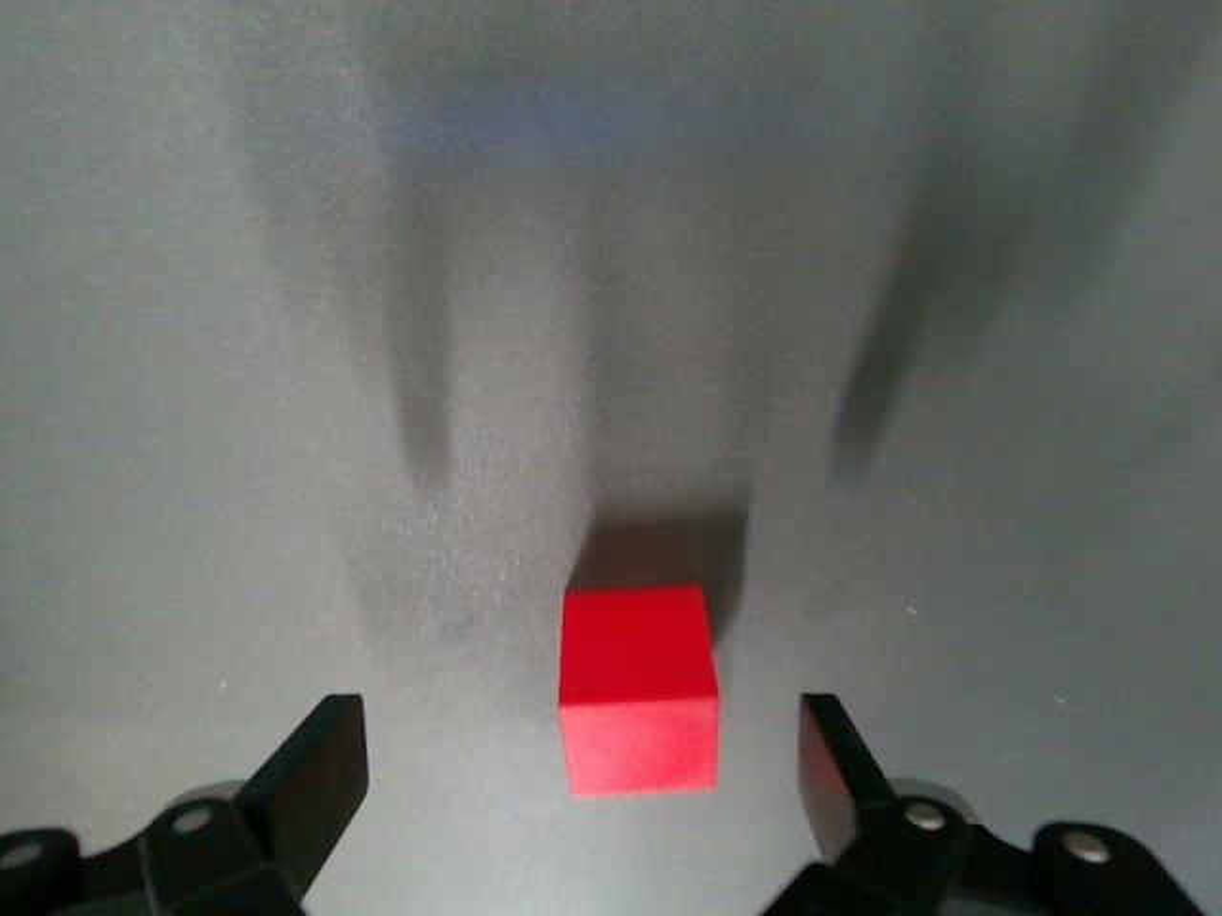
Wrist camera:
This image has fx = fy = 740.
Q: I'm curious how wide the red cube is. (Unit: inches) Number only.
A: 1.3
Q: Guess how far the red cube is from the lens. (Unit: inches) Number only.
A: 6.5
